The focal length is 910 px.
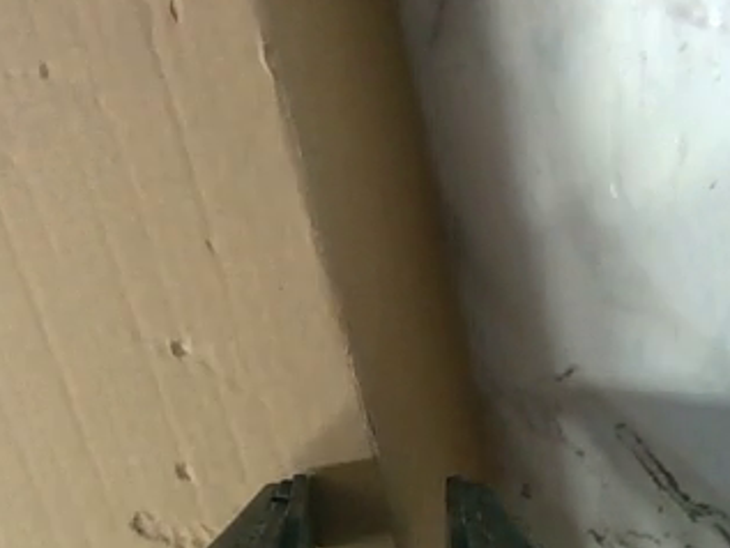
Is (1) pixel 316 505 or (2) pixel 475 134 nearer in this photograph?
(1) pixel 316 505

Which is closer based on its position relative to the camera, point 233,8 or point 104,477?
point 233,8

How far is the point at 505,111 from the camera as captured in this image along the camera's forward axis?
15.2 cm

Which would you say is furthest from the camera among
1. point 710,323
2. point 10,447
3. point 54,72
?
point 10,447

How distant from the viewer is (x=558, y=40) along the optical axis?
13.2cm

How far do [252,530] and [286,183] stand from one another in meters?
0.048

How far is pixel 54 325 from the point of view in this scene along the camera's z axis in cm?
14.8

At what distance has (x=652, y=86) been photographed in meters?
0.115

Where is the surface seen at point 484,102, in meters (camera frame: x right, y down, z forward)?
(0.021, -0.029, 0.158)

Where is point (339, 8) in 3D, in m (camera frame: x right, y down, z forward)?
(-0.004, -0.043, 0.154)

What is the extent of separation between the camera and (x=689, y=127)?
0.110 metres

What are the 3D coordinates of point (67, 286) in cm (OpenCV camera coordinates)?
(-4.6, 0.2, 14.5)

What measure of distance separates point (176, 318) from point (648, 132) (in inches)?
2.89

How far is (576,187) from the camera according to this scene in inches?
5.43

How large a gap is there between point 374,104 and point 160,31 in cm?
4.5

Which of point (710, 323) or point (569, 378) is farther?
point (569, 378)

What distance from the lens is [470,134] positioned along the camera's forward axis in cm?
16.7

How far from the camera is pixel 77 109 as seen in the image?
0.137 meters

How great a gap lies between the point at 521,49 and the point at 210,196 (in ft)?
0.173

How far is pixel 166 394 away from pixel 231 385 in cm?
1.2

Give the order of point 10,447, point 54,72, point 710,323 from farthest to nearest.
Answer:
1. point 10,447
2. point 54,72
3. point 710,323

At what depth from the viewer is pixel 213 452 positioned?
0.144m

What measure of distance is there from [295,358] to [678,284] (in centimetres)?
5.5
